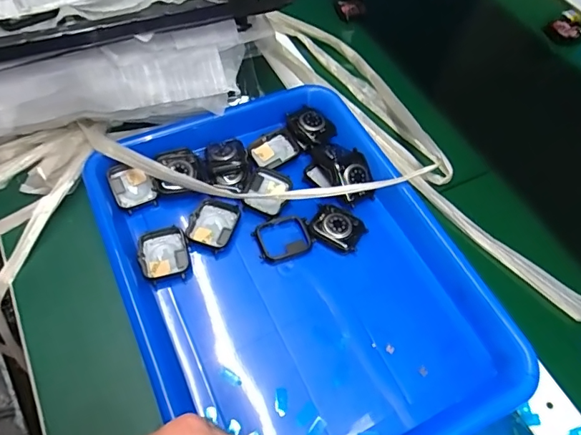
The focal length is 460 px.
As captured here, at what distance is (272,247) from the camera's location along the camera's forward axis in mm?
383

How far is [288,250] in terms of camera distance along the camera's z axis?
0.380 m

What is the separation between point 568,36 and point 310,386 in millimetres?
529

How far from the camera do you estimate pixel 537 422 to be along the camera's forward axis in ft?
1.081

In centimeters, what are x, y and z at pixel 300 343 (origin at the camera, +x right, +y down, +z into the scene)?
(0.7, 9.6, 34.8)

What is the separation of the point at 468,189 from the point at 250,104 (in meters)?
0.227

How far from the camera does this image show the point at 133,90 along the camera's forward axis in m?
0.382

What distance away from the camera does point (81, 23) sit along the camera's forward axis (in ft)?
1.093

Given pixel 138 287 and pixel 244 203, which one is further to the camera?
pixel 244 203

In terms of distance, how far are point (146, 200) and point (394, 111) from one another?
0.267 metres

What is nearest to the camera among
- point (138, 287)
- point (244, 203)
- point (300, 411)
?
point (300, 411)

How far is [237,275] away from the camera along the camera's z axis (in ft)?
1.225

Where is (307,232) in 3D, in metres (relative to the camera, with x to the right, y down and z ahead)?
(0.014, 0.013, 0.393)

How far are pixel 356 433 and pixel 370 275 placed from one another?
0.399 feet

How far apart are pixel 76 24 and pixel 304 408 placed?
32.0 centimetres

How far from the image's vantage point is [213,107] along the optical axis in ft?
1.412

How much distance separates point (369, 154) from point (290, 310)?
0.589ft

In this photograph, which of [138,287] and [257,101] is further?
[257,101]

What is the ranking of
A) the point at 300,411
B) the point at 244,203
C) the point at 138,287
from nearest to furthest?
the point at 300,411
the point at 138,287
the point at 244,203

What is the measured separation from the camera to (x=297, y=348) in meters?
0.346

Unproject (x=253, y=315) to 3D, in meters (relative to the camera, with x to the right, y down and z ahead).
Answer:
(-0.029, 0.077, 0.358)

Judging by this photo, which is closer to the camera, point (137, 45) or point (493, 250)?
point (137, 45)

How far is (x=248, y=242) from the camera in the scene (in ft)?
1.263
